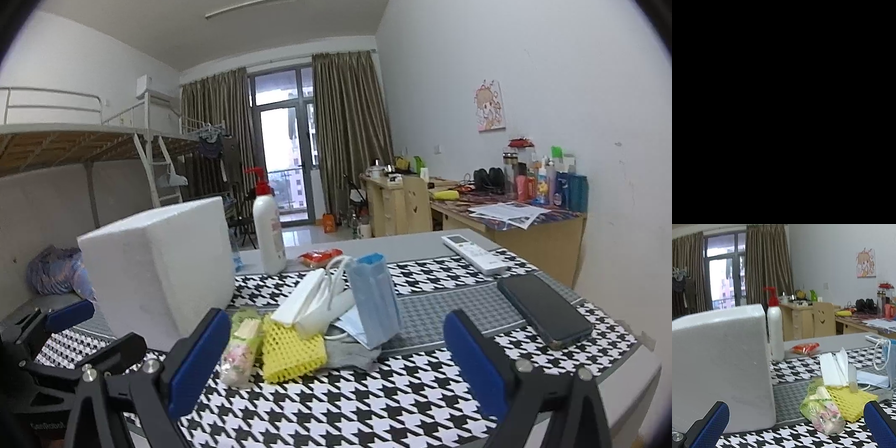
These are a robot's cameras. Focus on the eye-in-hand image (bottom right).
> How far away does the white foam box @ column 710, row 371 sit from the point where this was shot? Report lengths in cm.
17 cm
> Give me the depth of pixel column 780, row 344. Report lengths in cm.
43 cm
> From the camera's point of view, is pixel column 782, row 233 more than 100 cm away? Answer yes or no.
Yes
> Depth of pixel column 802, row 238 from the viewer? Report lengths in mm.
2872 mm
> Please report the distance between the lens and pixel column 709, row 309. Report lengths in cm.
365 cm
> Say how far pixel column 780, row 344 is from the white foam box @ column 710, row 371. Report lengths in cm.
27 cm
